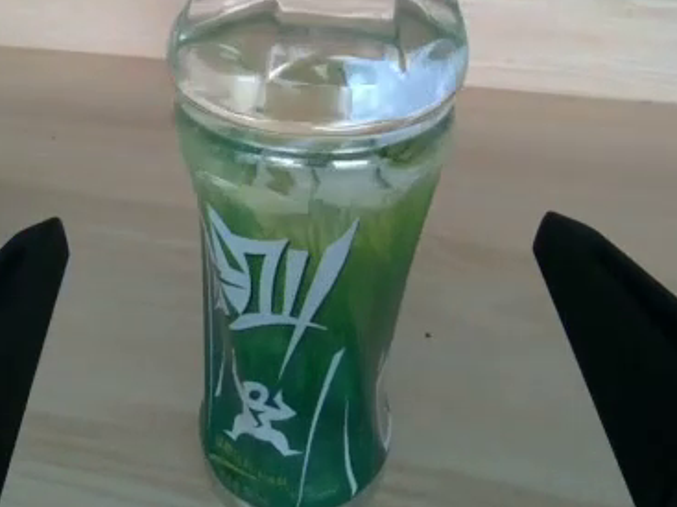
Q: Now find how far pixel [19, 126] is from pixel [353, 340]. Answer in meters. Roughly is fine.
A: 0.40 m.
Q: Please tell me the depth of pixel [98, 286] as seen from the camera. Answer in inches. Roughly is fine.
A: 12 in.
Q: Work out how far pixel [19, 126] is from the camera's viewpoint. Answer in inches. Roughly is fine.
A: 18 in.
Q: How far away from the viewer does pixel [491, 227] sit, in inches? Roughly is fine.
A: 15 in.
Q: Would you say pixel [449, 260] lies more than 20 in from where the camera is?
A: No.
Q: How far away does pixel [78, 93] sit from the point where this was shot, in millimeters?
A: 494 mm.
